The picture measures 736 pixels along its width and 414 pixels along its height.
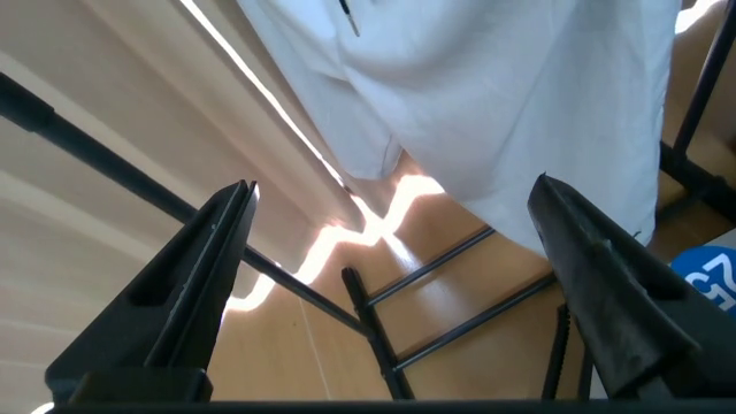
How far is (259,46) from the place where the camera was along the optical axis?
51.8 centimetres

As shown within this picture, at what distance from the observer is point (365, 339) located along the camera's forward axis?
33.17 inches

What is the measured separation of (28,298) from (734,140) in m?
1.391

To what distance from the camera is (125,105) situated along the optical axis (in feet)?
1.744

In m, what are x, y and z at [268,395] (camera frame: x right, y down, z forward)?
(-0.229, 0.452, 0.888)

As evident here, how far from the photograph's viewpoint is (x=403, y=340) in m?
0.809

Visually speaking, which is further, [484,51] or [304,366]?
[304,366]

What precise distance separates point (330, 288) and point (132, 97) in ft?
1.984

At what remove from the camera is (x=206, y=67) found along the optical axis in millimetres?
514

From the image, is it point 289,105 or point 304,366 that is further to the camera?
point 304,366

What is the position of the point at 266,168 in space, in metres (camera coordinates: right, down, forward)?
(-0.181, -0.070, 0.691)

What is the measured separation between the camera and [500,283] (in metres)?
0.787

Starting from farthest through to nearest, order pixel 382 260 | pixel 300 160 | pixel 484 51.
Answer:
pixel 382 260 → pixel 300 160 → pixel 484 51

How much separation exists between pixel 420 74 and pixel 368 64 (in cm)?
5.0

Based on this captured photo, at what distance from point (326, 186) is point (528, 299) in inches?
18.50

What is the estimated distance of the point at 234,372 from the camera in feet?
3.139

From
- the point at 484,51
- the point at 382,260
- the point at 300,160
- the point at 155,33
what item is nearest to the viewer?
the point at 484,51

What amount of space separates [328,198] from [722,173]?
0.771 meters

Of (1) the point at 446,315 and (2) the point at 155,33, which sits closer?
(2) the point at 155,33

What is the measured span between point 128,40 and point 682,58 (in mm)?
1071

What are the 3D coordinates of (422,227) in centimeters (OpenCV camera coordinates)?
(14.3, 5.2, 92.5)

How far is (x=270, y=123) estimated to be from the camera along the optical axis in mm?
611

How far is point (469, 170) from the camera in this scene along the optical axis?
1.374 ft
